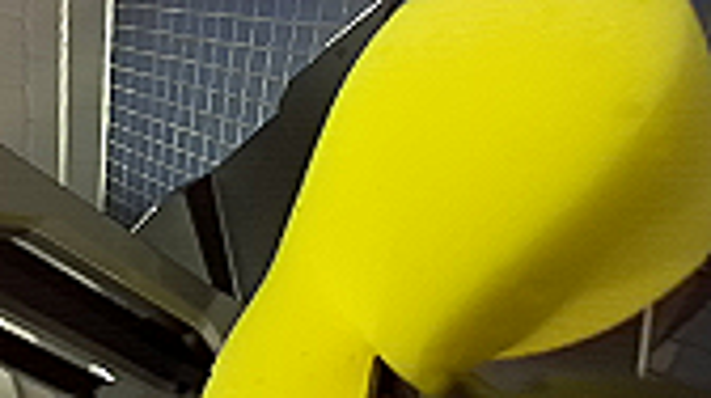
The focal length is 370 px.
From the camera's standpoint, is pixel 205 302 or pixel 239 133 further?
pixel 239 133

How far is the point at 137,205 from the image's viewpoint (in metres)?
1.026

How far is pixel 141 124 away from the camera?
96.9 cm

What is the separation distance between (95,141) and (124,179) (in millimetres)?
154

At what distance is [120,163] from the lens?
3.443ft

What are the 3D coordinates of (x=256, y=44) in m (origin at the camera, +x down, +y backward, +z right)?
(-0.315, -0.737, -0.178)

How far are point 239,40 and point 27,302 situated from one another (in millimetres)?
674

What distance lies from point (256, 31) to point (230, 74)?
4.15 inches

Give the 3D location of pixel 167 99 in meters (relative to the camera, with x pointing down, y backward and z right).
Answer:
(-0.252, -0.902, -0.436)

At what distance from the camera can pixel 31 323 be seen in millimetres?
213

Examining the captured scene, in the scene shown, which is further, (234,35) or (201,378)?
(234,35)

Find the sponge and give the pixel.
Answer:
[509,192]

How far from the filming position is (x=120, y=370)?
0.234 metres

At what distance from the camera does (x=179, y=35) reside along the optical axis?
851 mm

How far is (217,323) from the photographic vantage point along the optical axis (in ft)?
0.851

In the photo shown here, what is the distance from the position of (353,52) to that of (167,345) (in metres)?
0.277

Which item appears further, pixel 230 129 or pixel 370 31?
pixel 230 129

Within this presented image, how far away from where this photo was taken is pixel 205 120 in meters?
0.839
